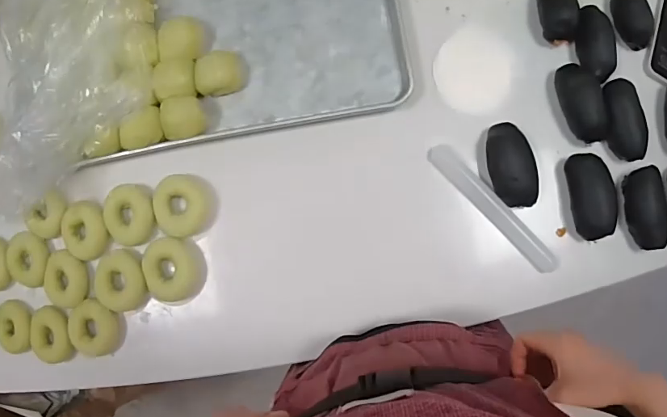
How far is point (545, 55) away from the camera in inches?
24.69

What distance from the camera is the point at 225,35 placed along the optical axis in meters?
0.664

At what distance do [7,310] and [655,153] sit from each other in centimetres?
99.6

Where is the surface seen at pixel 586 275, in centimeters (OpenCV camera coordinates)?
(34.0, 9.3, 60.6)

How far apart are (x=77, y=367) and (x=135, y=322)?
12.4 cm

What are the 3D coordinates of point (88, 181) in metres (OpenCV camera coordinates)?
(-0.348, -0.035, 0.643)

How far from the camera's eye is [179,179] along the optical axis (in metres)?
0.639

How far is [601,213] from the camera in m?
0.579

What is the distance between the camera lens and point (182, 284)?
63.3 centimetres

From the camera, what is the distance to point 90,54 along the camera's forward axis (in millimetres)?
593

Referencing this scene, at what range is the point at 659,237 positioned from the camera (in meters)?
0.569

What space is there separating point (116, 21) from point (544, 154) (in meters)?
0.612

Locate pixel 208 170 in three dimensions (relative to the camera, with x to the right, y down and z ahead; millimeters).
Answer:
(-167, -50, 648)

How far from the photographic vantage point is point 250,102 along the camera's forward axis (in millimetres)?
655

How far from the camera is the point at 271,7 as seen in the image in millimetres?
662
